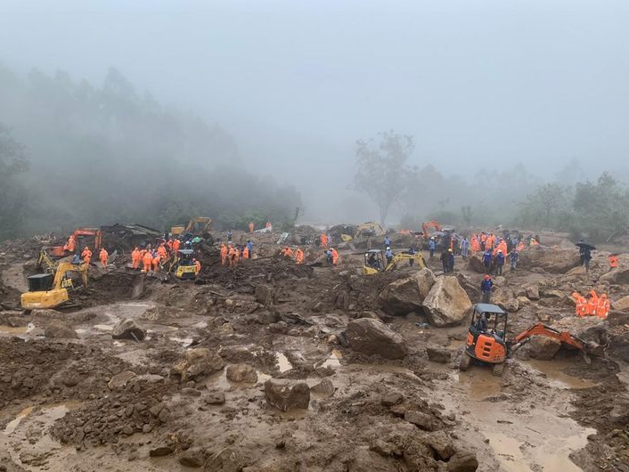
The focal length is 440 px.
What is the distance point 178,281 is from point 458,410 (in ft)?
47.8

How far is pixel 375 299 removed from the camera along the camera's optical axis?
1718 centimetres

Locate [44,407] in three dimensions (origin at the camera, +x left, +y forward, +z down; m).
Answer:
(5.68, 9.11, 3.60)

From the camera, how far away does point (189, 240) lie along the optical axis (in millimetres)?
26938

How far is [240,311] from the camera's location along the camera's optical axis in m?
16.9

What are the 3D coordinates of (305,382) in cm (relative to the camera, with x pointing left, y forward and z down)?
(21, 965, 321)

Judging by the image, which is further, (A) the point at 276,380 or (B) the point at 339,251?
(B) the point at 339,251

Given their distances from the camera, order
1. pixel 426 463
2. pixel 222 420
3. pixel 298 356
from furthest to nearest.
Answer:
pixel 298 356
pixel 222 420
pixel 426 463

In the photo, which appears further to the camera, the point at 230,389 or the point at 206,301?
the point at 206,301

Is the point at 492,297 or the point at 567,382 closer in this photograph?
the point at 567,382

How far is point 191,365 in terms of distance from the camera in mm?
10379

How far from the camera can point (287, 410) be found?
29.4ft

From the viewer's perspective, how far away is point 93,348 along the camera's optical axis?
467 inches

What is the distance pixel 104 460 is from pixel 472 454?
19.3ft

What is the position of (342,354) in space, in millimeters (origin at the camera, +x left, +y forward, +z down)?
(-796, 12644, 3414)

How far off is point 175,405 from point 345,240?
30.3 meters

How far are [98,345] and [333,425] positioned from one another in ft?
26.2

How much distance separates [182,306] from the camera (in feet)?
57.6

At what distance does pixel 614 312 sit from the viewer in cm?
1474

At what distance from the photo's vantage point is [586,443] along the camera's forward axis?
8.43m

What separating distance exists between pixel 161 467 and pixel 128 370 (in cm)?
404

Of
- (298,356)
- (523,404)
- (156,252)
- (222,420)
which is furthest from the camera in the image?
(156,252)

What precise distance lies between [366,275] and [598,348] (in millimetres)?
8995
